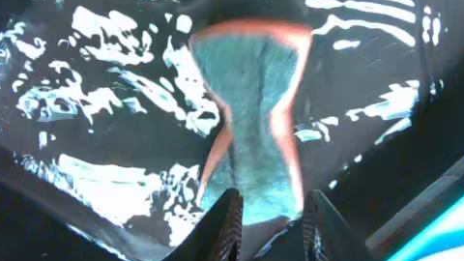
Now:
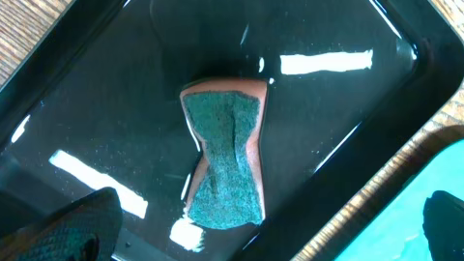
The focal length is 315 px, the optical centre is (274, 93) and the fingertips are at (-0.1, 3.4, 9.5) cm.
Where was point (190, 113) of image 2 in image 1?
[203, 65]
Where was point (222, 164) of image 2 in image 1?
[246, 140]
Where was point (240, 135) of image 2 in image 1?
[269, 98]
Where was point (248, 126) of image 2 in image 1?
[282, 86]
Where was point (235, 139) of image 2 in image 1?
[262, 103]
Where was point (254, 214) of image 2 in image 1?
[287, 204]
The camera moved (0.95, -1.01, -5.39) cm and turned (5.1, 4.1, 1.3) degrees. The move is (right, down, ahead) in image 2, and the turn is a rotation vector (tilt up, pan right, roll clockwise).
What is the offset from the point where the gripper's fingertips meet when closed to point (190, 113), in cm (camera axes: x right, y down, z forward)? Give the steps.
In image 1: (203, 65)
Lens distortion: small
Without the rotation = (203, 65) rotated by (-5.1, -4.1, -1.3) degrees = (179, 95)
Parallax in y = 95 - 113 = -18 px
Pixels from centre = 95 - 93 = 2 px
Depth = (focal length * move down - pixels from centre * move ahead) / parallax = (315 * (-1.01) - 2 * (-5.39)) / (-18) = (-318.15 - (-10.78)) / (-18) = -307.37 / (-18) = 17.1 cm
Right of the camera = (x - centre x) * depth / focal length = (190 - 274) * 17.1 / 315 = -4.6 cm
Down from the camera = (y - centre y) * depth / focal length = (113 - 93) * 17.1 / 315 = 1.1 cm
Offset = (right, down, depth) - fingertips = (-4.6, 1.1, 17.1) - (-0.1, 3.4, 9.5) = (-4.5, -2.3, 7.6) cm
Is that point where the fingertips would close? no
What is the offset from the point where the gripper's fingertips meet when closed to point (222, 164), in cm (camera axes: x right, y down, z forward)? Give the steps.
In image 1: (246, 140)
Lens distortion: small
Without the rotation = (246, 140) rotated by (-5.1, -4.1, -1.3) degrees = (224, 171)
Parallax in y = 171 - 164 = 7 px, too small to triangulate
Depth by eye ~ 18.1 cm
Right of the camera = (x - centre x) * depth / focal length = (222 - 274) * 18.1 / 315 = -3.0 cm
Down from the camera = (y - centre y) * depth / focal length = (164 - 93) * 18.1 / 315 = 4.1 cm
Offset = (right, down, depth) - fingertips = (-3.0, 4.1, 18.1) - (-0.1, 3.4, 9.5) = (-2.9, 0.7, 8.6) cm
Is that point where the fingertips would close? no
